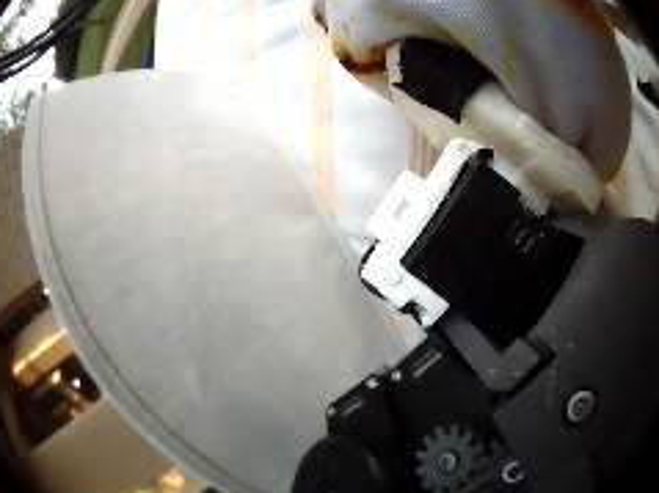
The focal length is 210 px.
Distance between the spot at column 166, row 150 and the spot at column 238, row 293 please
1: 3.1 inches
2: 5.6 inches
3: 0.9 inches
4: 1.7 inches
1: 3.1 inches
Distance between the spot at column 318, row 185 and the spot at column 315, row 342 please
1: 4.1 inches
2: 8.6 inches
1: 4.1 inches
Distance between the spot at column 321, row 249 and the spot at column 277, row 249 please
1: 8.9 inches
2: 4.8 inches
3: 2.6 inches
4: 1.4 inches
4: 1.4 inches
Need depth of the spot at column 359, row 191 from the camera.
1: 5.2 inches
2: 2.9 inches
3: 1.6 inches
1: 5.2 inches
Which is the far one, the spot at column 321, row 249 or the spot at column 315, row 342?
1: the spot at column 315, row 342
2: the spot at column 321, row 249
2: the spot at column 321, row 249
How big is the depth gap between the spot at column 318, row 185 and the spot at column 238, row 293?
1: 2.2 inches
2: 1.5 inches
1: 2.2 inches
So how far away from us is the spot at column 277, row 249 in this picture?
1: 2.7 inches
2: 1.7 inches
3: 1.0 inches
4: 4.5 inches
4: 4.5 inches
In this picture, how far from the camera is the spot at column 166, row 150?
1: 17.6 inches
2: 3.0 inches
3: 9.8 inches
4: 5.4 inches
2: 3.0 inches
